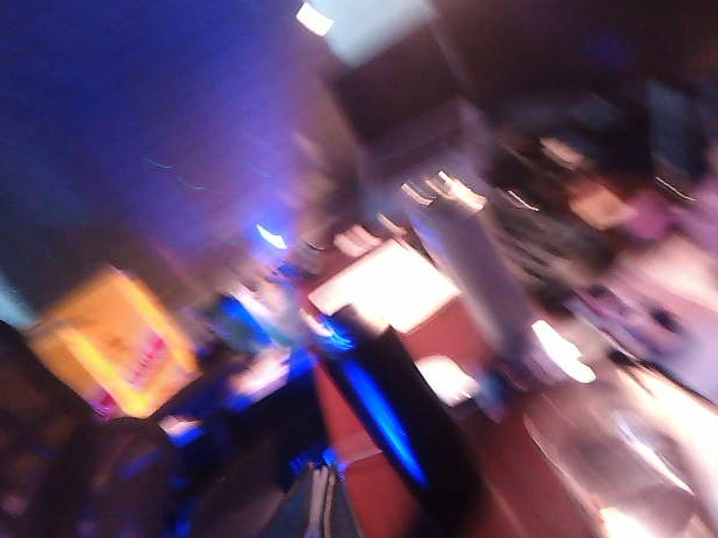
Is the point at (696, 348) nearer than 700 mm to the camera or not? yes
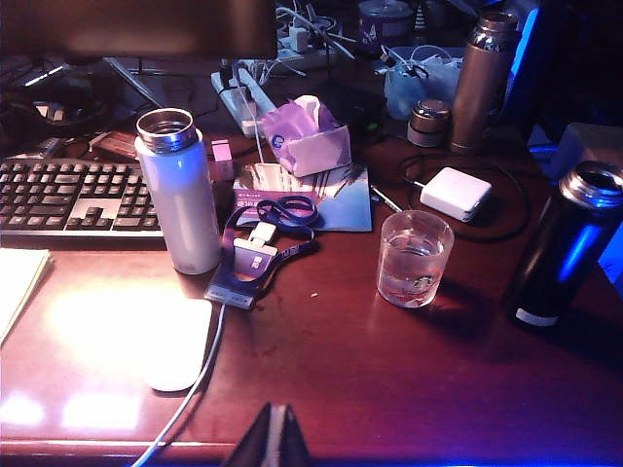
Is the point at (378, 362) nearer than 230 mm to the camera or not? no
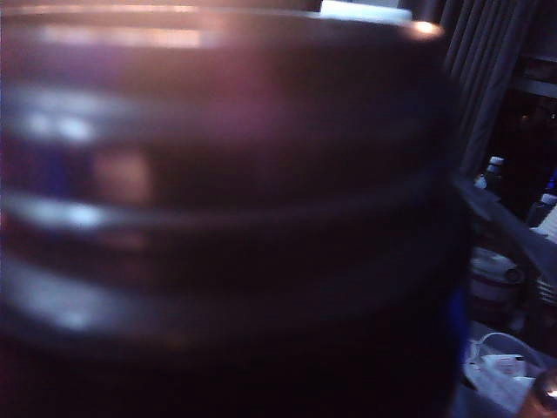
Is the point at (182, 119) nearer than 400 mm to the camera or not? yes
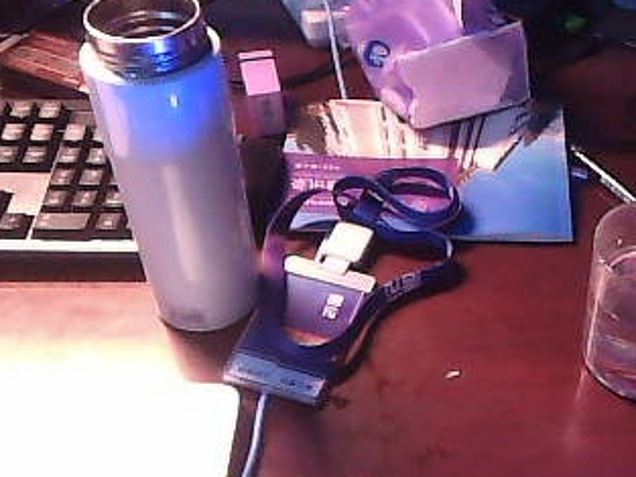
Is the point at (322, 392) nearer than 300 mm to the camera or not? no
